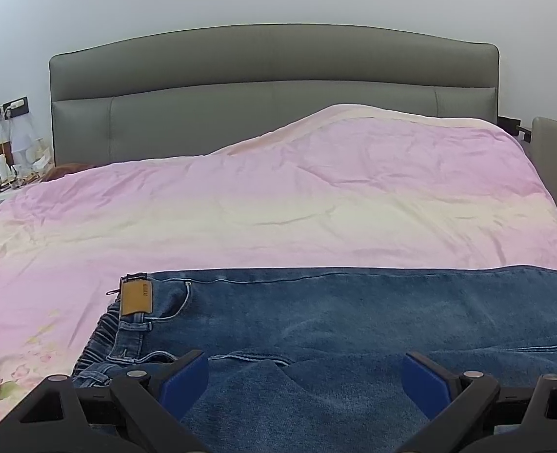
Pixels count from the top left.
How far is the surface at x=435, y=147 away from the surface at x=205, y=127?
It's about 75.3 cm.
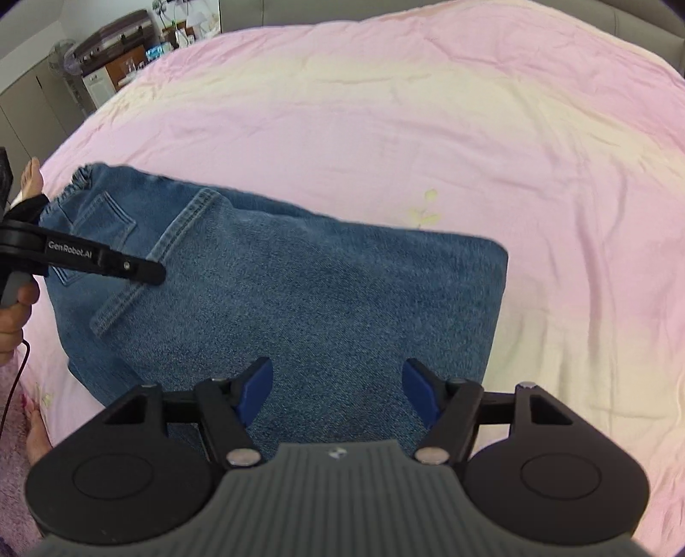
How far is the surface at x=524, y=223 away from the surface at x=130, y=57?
It's about 206.1 cm.
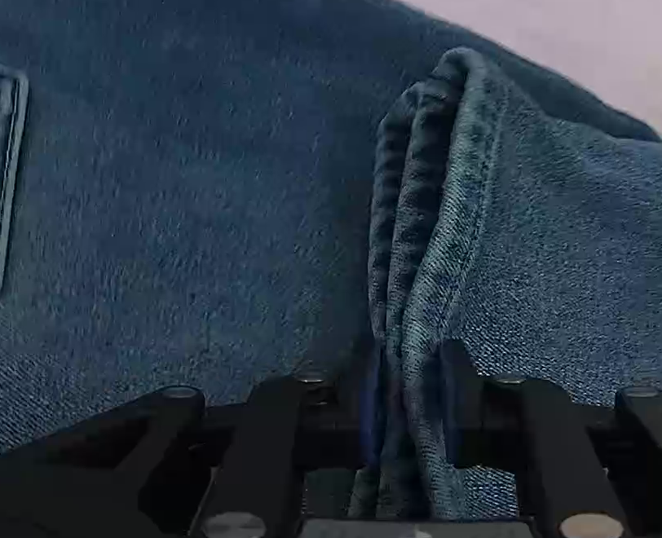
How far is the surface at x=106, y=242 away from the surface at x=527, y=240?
It's about 11.8 cm.
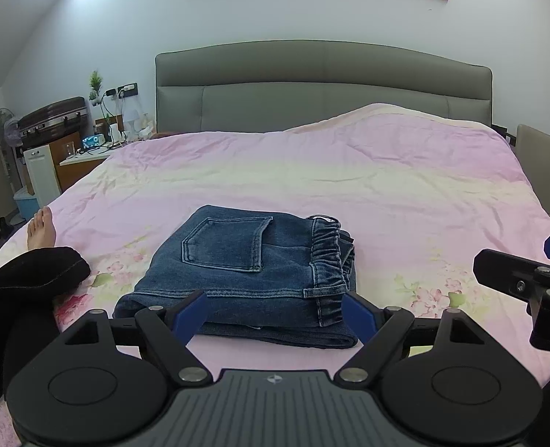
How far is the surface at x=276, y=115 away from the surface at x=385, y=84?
It's about 52.3 cm.
